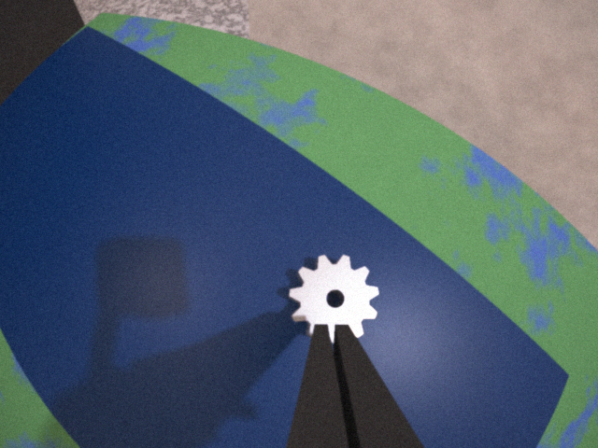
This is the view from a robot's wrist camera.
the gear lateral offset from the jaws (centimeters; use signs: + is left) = -1.0
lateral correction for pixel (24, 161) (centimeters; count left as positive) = +25.0
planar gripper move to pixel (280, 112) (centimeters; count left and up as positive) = (+2.7, +10.5)
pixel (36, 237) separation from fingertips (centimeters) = 20.4
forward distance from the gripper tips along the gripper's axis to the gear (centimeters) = 3.1
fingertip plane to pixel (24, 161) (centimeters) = 6.0
